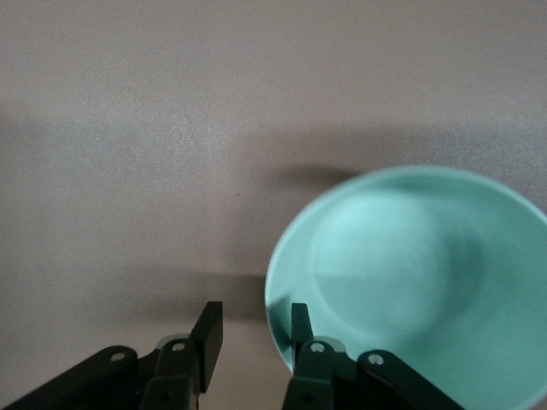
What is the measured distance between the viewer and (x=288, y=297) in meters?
0.15

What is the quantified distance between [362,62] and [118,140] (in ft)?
0.44

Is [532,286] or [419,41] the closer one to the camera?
[532,286]

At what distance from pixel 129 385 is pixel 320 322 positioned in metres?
0.09

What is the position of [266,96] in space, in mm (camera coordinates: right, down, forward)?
(-5, -58, 171)

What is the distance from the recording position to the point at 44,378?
0.664 ft

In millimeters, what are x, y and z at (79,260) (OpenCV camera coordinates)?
(-113, 30, 189)

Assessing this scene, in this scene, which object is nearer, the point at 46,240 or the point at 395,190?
the point at 395,190

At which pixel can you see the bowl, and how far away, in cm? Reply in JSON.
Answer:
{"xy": [410, 282], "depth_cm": 17.1}

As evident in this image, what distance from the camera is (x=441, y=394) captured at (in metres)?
0.09

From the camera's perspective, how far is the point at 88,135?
0.18m

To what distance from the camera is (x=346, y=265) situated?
171 millimetres

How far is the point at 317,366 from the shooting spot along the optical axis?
4.20 inches

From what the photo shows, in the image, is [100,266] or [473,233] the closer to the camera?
[473,233]

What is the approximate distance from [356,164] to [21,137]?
0.18 metres

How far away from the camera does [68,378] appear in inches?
3.84

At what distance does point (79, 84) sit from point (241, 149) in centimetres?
9.2

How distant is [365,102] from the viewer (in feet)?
0.56
